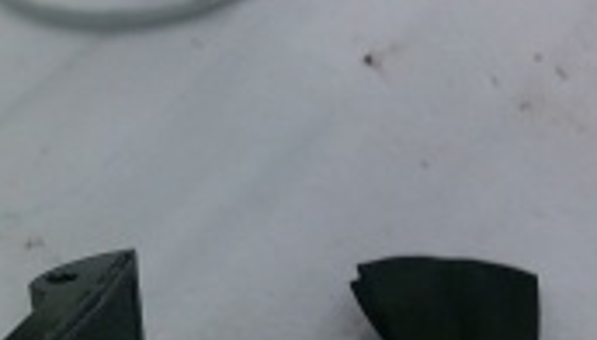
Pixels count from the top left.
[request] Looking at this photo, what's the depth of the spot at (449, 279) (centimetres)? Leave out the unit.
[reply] 17.8
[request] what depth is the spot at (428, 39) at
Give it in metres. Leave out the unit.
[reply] 0.246
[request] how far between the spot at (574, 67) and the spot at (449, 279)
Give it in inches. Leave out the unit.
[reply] 3.7
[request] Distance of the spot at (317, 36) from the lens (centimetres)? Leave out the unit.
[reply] 25.1
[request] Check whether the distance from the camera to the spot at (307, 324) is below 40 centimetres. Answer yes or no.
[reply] Yes.
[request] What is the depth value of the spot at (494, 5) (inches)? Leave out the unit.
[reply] 9.9
